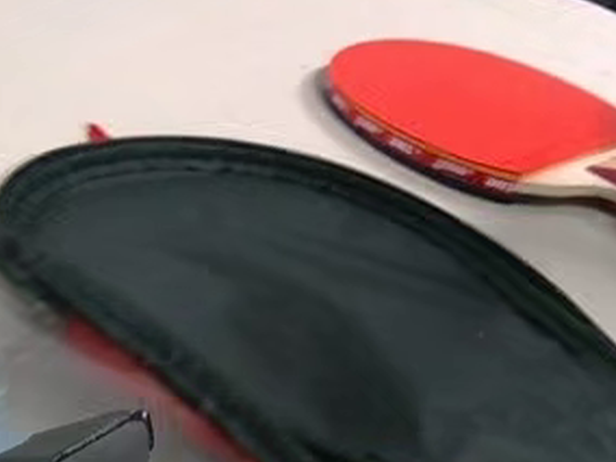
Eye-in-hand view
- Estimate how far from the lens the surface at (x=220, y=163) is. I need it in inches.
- 12.3 inches.
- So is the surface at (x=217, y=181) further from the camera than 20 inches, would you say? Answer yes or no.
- No.
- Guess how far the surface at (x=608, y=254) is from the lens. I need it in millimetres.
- 334 millimetres.
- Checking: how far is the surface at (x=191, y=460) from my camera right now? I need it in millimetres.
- 193 millimetres.
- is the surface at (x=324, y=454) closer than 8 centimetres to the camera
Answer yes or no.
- No.
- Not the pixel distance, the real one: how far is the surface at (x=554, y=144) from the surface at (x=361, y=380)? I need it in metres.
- 0.211 metres.
